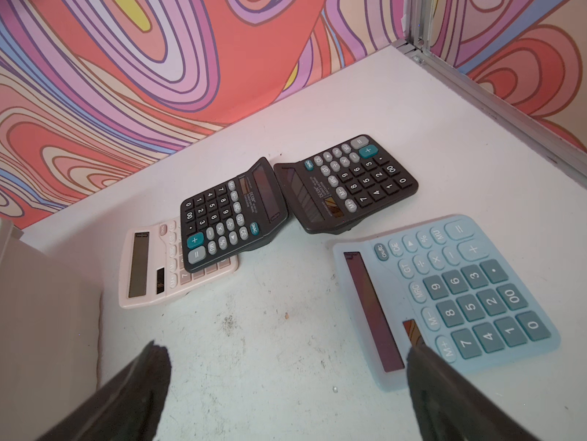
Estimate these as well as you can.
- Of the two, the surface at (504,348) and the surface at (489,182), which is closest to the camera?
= surface at (504,348)
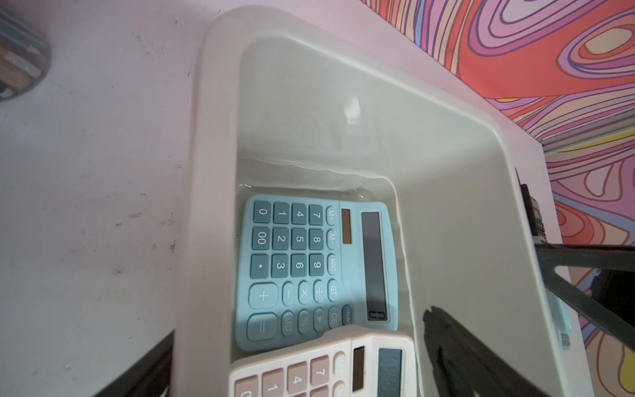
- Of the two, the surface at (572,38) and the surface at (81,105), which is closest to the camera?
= surface at (81,105)
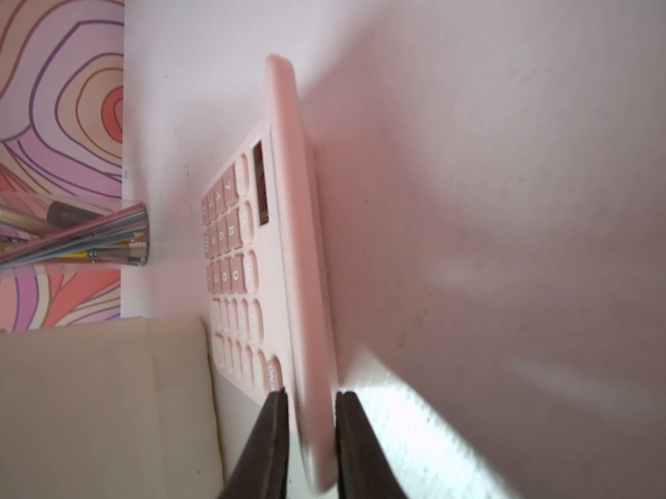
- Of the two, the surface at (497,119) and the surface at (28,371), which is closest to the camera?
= surface at (497,119)
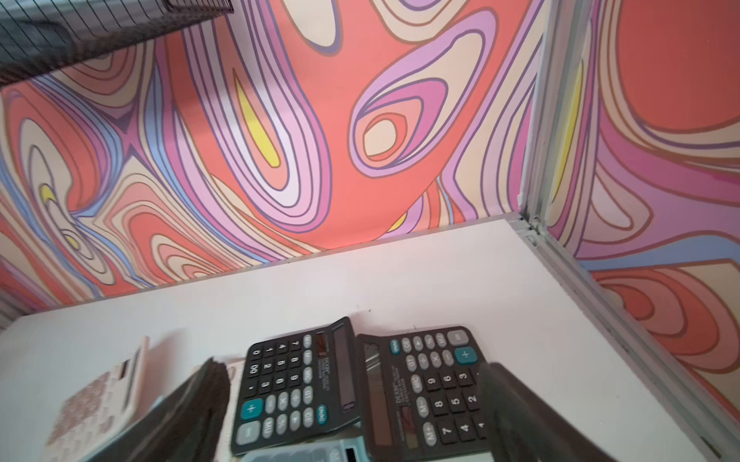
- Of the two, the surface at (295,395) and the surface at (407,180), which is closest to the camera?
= surface at (295,395)
